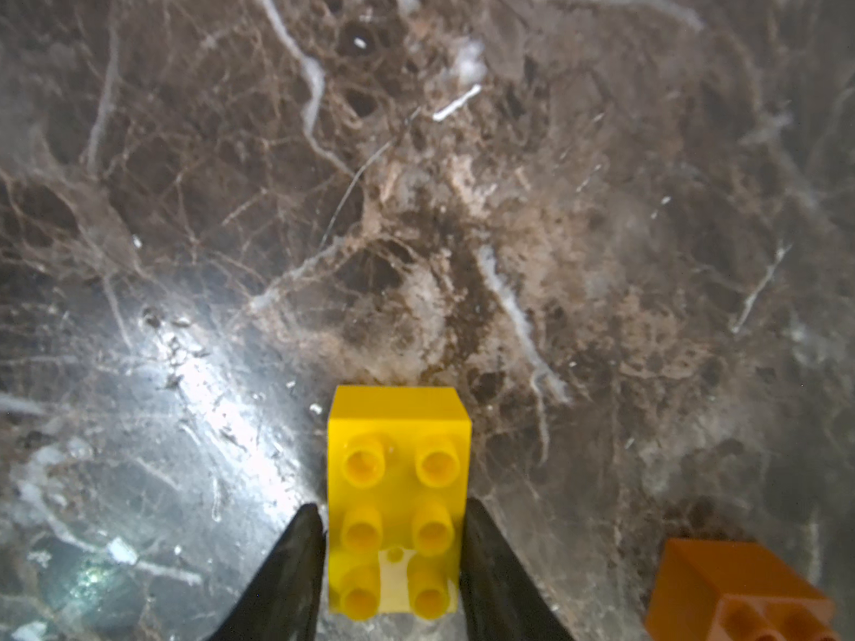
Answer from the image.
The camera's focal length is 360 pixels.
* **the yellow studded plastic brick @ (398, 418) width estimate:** 3.2cm
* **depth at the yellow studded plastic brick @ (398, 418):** 8.1cm
